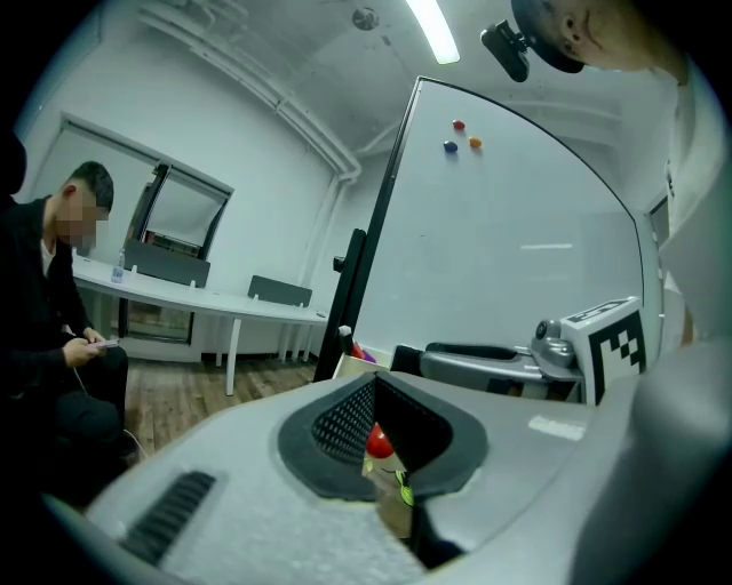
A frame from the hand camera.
Out of the spot at (280, 383) and the spot at (443, 200), closest to the camera is the spot at (443, 200).
As the crow flies, the spot at (403, 355) to the spot at (443, 200) is 0.25 meters.
For the spot at (224, 273) versus the spot at (403, 355), the deeper object is the spot at (224, 273).
In the real scene, the spot at (352, 181) and the spot at (230, 254) are separated by 1.88 meters, point to point.
Between the spot at (239, 304) and the spot at (352, 181), the lens is nearest to the spot at (239, 304).
The distance between the lens and the spot at (230, 254) is 1.45 meters.
As the crow flies, the spot at (224, 273) to the spot at (280, 383) is 1.27 meters.
